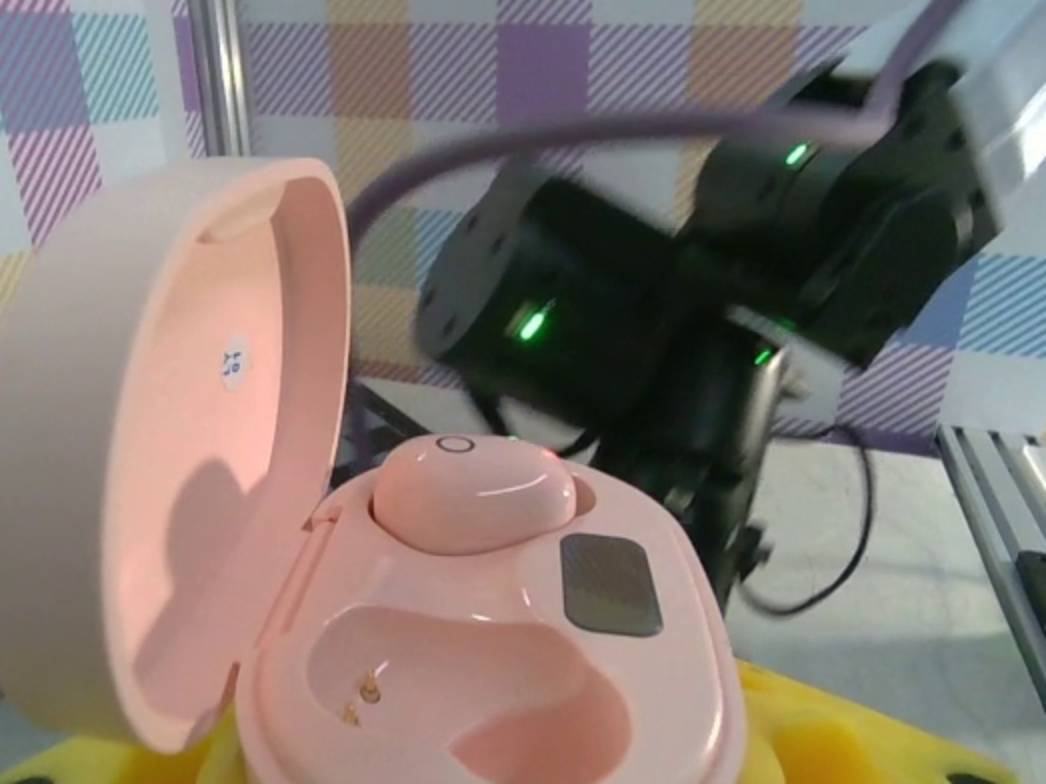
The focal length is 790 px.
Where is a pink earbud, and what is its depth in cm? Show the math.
Location: (453, 495)
Edges: (375, 496), (575, 496)
Span in the image = 575 - 375 = 200 px
Actual span ~ 2.1 cm
Depth = focal length * actual span / span in the image = 790 * 2.1 / 200 = 8.3 cm
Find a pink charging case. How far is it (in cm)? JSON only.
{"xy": [511, 697], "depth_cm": 6.4}
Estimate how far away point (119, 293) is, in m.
0.050
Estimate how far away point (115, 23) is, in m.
0.693
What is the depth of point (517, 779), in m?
0.060
